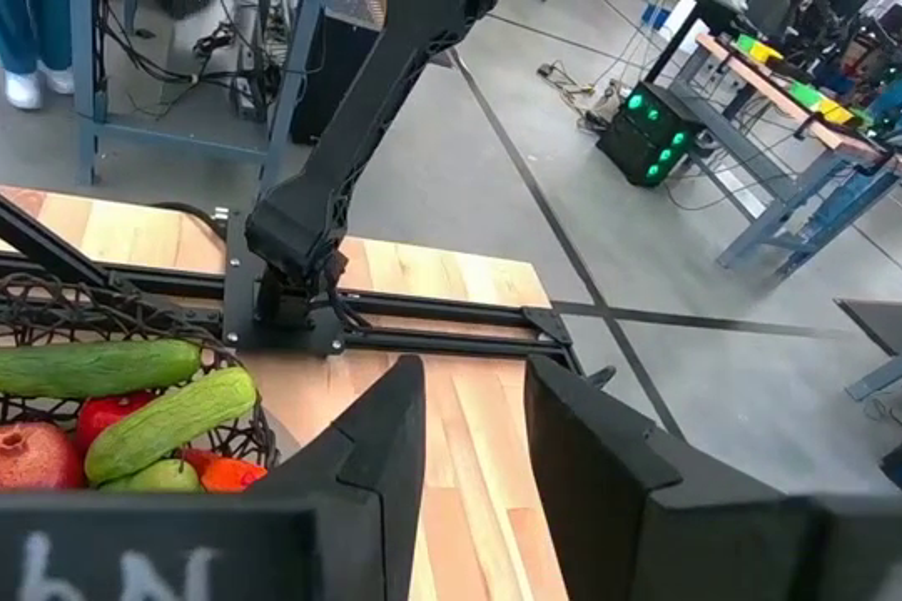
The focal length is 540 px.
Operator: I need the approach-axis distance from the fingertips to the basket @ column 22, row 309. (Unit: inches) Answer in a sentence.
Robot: The approach depth from the fingertips to the basket @ column 22, row 309 is about 11.4 in.
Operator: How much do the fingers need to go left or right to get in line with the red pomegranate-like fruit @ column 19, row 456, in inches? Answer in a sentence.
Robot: The side offset from the fingertips to the red pomegranate-like fruit @ column 19, row 456 works out to 10.1 in left.
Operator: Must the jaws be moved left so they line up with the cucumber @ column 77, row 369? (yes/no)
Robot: yes
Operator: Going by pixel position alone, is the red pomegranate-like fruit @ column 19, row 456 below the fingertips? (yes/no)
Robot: Yes.
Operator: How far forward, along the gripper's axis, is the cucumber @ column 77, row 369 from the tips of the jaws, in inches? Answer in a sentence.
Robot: Along the tool axis, the cucumber @ column 77, row 369 sits beyond the tool tip by 9.7 in.
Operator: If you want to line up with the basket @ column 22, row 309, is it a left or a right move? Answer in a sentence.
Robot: Relative to the end effector, the basket @ column 22, row 309 falls on the left.
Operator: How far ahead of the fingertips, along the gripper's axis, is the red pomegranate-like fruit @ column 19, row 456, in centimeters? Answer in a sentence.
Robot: Along the tool axis, the red pomegranate-like fruit @ column 19, row 456 sits beyond the tool tip by 17.5 cm.
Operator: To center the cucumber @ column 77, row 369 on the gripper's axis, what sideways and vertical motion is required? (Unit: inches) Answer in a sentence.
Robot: In gripper coordinates, pointing the fingers straight at the cucumber @ column 77, row 369 calls for a shift of 10.1 in left and 5.0 in down.
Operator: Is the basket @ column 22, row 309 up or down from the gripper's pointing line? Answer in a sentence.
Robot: To aim directly at the basket @ column 22, row 309, the end effector must shift, in its own frame, down.
